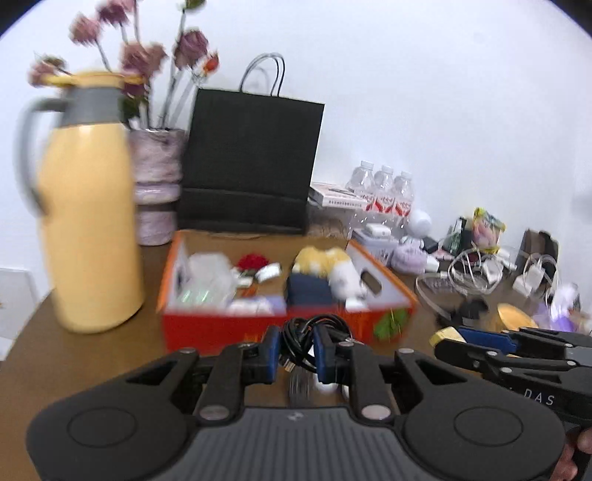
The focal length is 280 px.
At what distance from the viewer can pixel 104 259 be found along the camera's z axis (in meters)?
0.262

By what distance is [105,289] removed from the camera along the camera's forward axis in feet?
0.894

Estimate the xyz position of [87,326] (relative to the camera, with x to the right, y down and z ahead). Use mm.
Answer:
(-265, 75, 269)

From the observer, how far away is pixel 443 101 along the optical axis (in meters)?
0.595

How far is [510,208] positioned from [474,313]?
0.701m

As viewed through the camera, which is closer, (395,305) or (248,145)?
(395,305)

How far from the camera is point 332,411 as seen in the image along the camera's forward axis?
2.39 inches

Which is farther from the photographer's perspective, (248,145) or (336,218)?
(336,218)

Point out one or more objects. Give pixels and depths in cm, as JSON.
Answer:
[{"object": "plush toy", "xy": [329, 263], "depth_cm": 47.9}, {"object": "red flower", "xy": [252, 261], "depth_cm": 45.7}, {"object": "yellow thermos jug", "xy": [85, 222], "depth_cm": 22.7}, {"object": "red cardboard box", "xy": [222, 329], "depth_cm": 27.5}, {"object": "dark pouch", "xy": [307, 291], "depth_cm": 41.5}, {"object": "black paper bag", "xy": [252, 167], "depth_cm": 49.4}]

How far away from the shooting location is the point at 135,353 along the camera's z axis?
0.271 metres

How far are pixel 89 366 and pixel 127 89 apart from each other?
40.0 centimetres

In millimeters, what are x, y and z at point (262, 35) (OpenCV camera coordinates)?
(-77, -515, 446)

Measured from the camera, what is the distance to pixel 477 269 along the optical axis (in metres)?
0.711

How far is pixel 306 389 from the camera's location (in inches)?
10.96

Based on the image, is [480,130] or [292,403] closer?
[292,403]

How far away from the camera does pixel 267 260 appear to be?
1.535 feet

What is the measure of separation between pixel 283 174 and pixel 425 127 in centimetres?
44.5

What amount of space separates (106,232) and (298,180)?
369 millimetres
